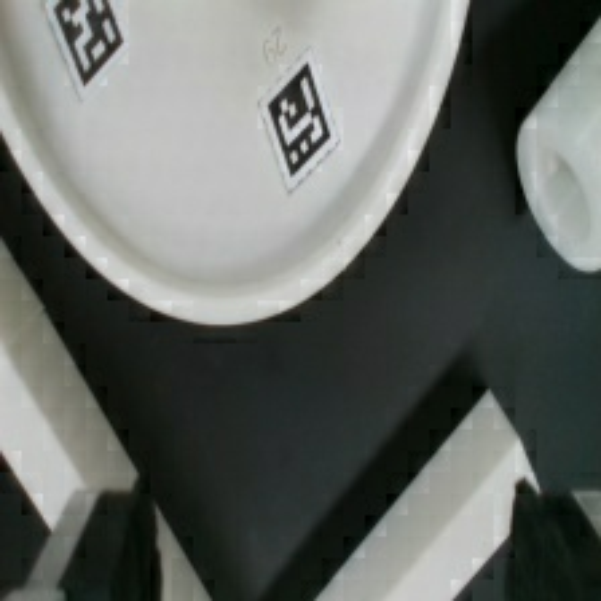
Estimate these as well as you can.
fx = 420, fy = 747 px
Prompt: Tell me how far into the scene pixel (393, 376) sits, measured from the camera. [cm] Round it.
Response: 20

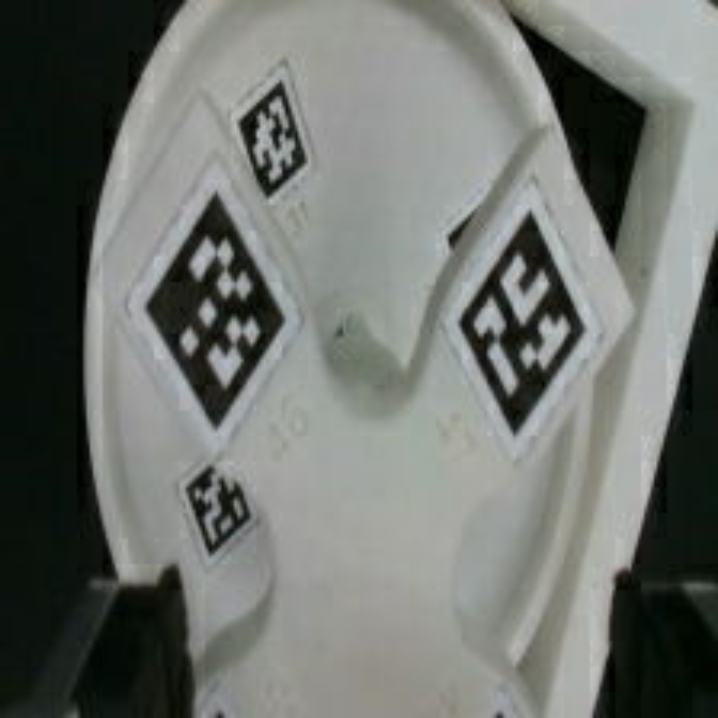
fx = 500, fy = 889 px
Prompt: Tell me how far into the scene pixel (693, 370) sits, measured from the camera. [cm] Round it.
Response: 23

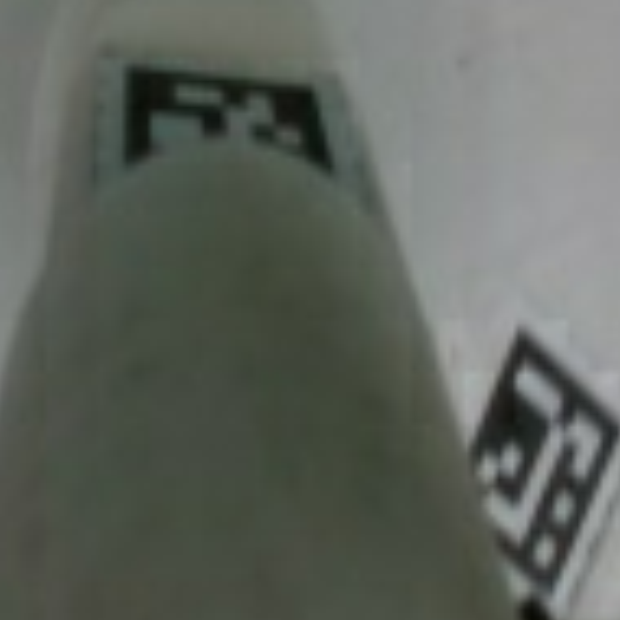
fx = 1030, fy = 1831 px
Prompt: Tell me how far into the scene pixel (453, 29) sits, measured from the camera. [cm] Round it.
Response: 15

